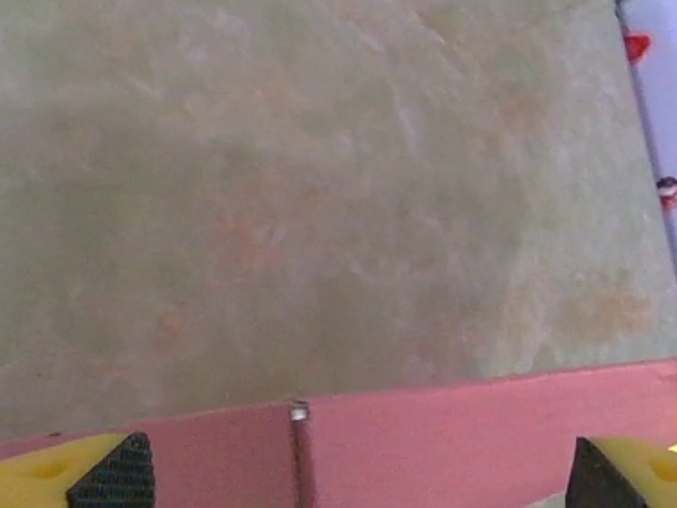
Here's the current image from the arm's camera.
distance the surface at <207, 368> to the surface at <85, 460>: 7.0 inches
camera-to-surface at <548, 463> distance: 6.6 inches
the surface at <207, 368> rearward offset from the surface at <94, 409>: 1.3 inches
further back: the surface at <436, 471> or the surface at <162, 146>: The surface at <162, 146>
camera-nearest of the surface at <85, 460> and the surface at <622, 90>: The surface at <85, 460>
